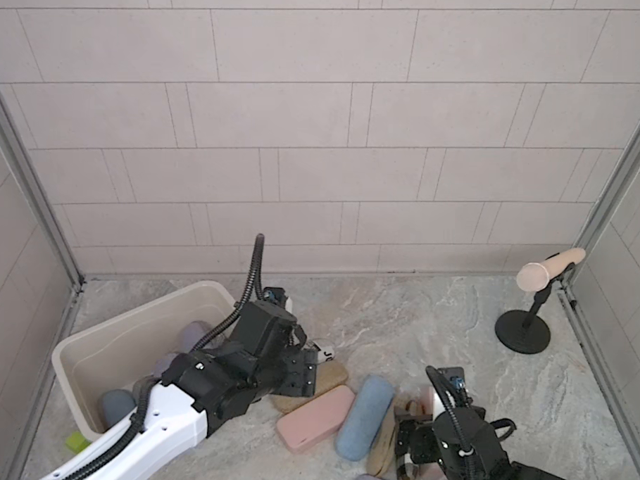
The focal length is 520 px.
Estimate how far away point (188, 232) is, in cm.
117.1
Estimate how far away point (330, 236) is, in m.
1.185
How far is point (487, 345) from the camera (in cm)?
109.9
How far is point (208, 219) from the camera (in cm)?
114.1
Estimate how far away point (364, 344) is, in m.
1.106
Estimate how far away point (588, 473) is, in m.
0.914
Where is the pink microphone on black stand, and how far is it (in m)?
(527, 333), 1.102 m
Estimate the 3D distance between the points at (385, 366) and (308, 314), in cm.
21.2
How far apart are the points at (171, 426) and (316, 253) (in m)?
0.784
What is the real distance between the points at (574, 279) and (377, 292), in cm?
48.3
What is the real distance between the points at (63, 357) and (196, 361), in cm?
41.2
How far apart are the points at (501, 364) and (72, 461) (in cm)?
86.6
